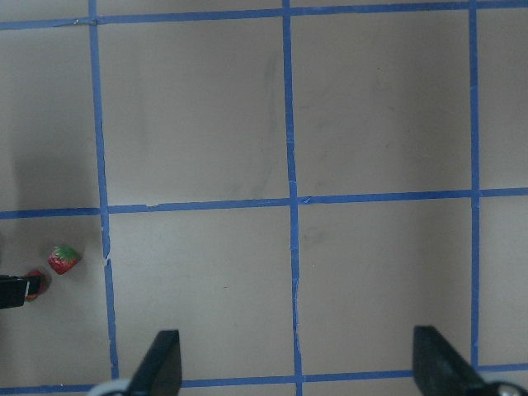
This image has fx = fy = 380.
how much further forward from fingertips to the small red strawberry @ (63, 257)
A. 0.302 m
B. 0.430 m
A
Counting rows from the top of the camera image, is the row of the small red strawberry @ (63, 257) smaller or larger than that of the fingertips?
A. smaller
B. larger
A
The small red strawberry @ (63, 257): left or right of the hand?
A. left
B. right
A
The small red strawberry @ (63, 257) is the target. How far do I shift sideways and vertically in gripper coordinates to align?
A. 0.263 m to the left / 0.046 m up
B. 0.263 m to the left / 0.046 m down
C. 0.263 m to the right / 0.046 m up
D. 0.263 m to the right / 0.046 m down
B
